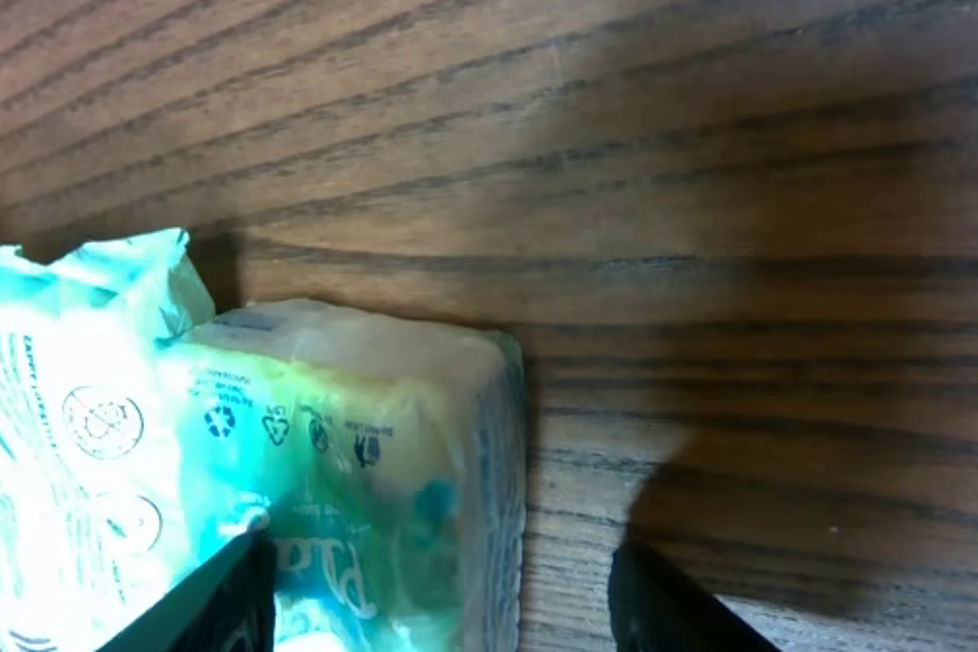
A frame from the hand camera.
Q: Which way and how far, horizontally and vertically, to line the fingers up with the tissue packet at (x=350, y=410), in millimetres? Answer in JSON. Positive means right and up.
A: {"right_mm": -13, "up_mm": 30}
Q: I'd like the distance from the camera to the tissue packet at (x=350, y=410). I need it in millimetres. Answer in JSON.
A: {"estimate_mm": 79}
